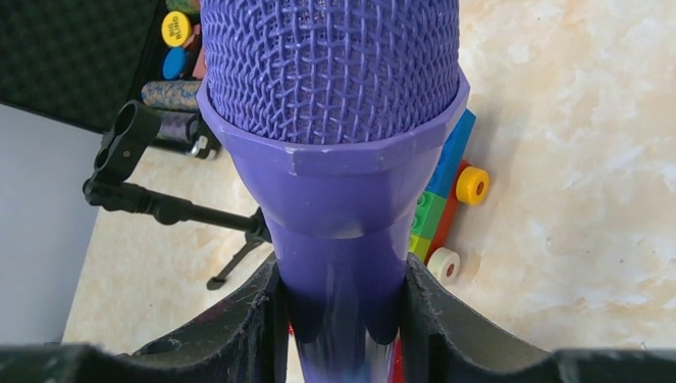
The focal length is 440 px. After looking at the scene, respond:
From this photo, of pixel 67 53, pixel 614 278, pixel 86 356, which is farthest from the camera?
pixel 67 53

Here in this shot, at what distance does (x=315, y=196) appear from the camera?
0.079 m

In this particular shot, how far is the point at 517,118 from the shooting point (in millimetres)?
328

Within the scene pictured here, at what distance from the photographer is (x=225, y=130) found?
78mm

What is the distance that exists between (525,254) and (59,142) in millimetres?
765

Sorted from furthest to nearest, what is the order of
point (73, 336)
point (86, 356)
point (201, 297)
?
point (73, 336) → point (201, 297) → point (86, 356)

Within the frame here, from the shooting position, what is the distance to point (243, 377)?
0.076m

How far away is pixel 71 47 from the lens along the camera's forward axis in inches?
26.03

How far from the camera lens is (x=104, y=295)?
0.686m

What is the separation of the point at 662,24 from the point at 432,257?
0.218 meters

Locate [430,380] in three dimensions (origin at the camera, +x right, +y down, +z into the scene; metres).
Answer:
(0.019, 0.038, 0.086)

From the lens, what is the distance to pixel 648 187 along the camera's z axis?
0.262 meters

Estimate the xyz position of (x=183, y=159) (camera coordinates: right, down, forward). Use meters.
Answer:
(-0.215, -0.044, 0.627)

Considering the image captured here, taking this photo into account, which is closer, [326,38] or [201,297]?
[326,38]

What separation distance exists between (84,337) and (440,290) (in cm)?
75.2

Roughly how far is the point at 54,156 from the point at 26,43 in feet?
0.643

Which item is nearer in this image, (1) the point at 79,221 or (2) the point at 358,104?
(2) the point at 358,104

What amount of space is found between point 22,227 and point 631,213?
2.757 ft

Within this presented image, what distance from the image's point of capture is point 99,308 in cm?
68.6

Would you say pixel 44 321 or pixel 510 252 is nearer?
pixel 510 252

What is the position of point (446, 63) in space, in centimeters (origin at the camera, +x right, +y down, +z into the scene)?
(1.9, -2.2, 7.6)

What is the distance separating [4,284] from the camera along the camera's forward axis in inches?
28.54

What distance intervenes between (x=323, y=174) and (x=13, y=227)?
83.4cm
